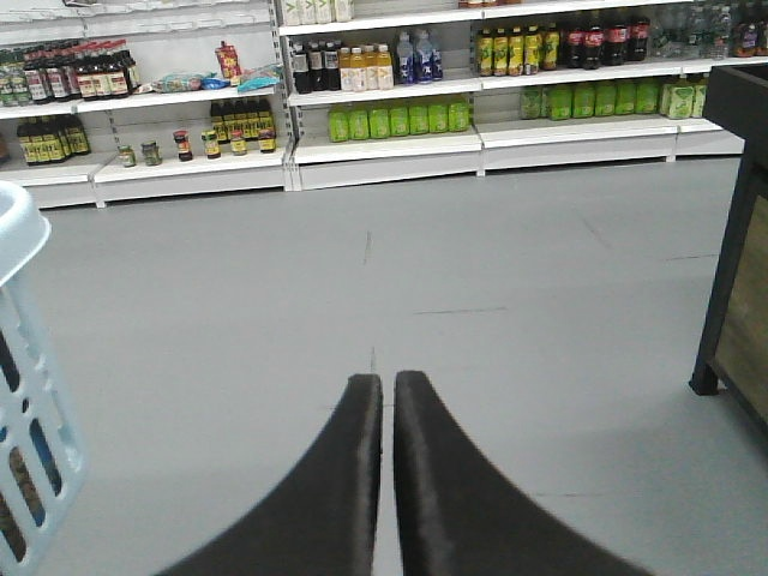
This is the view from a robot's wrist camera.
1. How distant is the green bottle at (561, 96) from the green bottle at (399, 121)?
About 80 centimeters.
